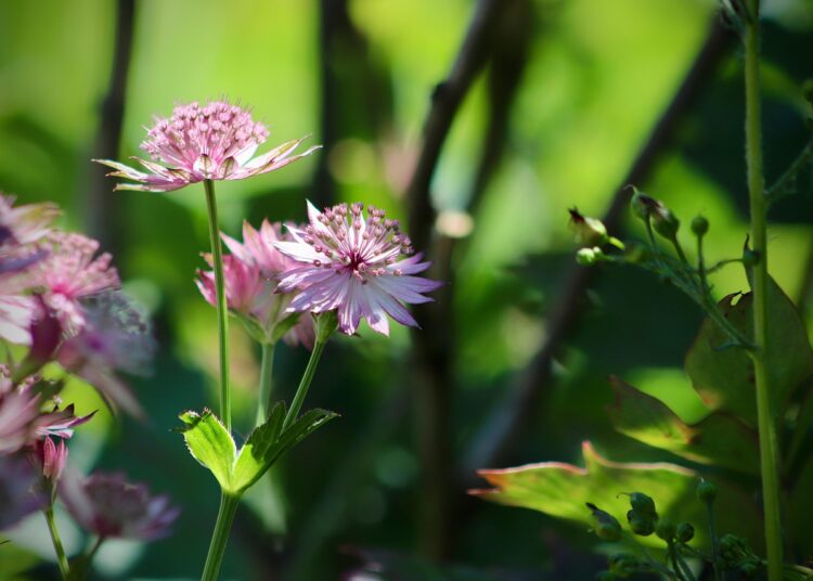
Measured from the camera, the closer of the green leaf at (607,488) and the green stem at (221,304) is the green stem.
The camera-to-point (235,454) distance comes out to 200 millimetres.
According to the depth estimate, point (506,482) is 231 millimetres from the camera.
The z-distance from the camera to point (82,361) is 191 millimetres.
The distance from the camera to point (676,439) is 228 millimetres.
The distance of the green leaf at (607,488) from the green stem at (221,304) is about 74 millimetres.
